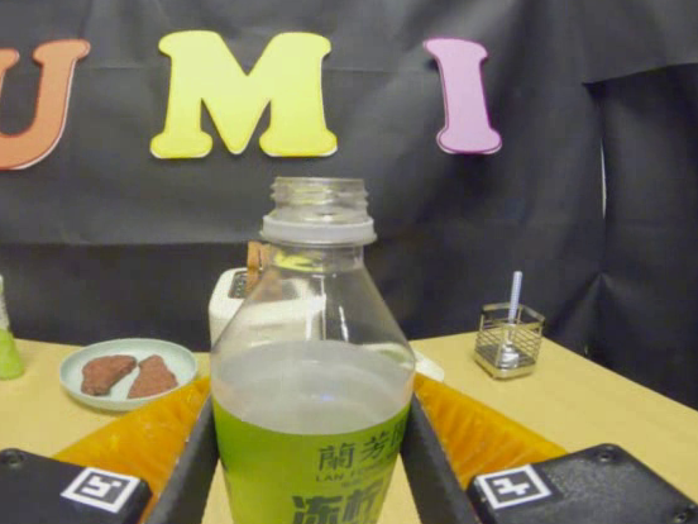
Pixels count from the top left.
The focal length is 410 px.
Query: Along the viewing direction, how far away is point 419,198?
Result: 76.2 cm
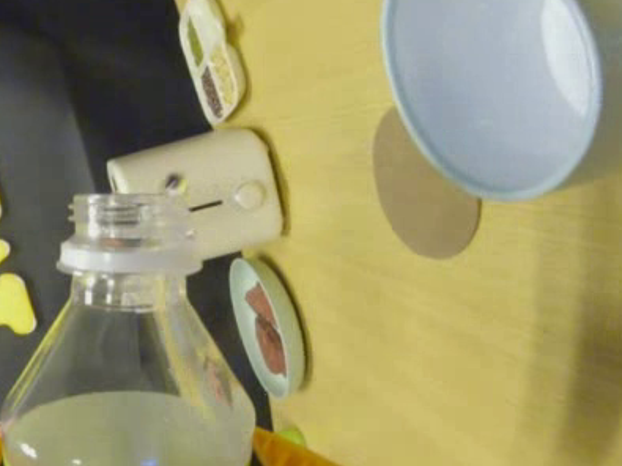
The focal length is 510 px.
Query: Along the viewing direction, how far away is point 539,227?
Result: 23.9 cm
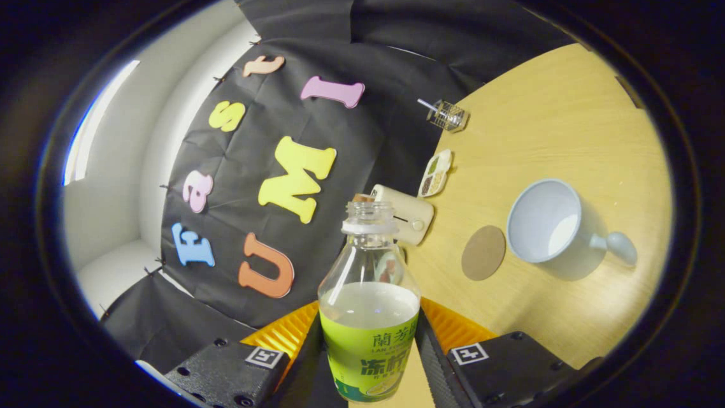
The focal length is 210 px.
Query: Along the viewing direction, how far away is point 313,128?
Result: 79.7 cm
